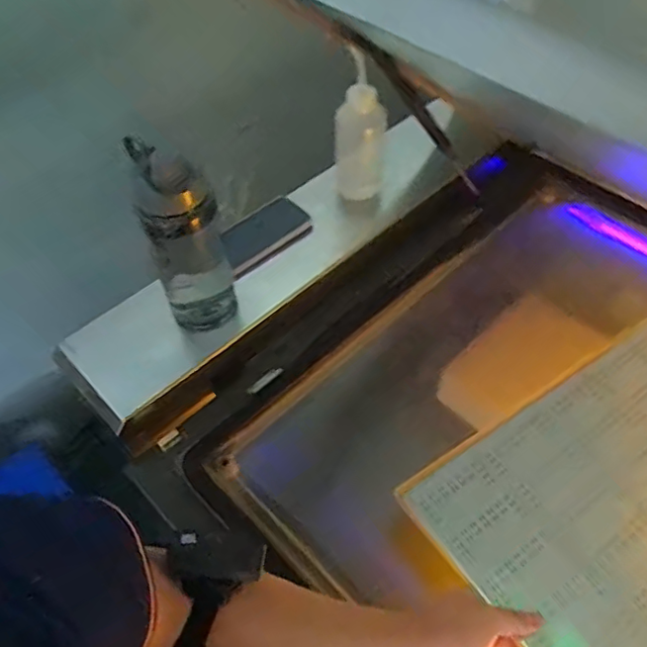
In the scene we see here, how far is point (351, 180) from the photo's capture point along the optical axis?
0.887 m

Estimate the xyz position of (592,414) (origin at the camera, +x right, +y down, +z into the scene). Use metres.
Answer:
(0.319, 0.108, 0.690)

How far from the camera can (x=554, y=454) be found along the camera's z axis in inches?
25.62

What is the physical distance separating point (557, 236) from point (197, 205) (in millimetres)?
597

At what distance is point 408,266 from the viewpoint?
2.784 ft

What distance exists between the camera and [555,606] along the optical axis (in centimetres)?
54.2

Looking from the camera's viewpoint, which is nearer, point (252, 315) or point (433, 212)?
point (252, 315)

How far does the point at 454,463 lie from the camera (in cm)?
63.5

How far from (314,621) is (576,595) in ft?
0.827

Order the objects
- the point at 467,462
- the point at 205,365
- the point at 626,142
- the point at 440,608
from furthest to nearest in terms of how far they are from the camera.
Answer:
the point at 626,142 → the point at 205,365 → the point at 467,462 → the point at 440,608

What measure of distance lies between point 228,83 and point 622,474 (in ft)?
2.094

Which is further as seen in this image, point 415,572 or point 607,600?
point 415,572

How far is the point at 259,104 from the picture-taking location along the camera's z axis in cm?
76.2

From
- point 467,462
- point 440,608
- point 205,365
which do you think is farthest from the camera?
point 205,365

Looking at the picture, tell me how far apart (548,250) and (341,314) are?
36.6 centimetres

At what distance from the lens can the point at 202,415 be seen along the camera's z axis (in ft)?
2.423

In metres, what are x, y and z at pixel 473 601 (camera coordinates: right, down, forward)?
(0.132, 0.246, 0.513)

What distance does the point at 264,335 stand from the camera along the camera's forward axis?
77.1 centimetres

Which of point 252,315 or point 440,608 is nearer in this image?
point 440,608

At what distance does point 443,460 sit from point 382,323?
8.79 inches

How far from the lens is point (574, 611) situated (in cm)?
53.9

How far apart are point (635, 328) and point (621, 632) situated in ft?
1.294

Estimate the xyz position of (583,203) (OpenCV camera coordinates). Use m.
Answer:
(0.430, -0.199, 0.962)
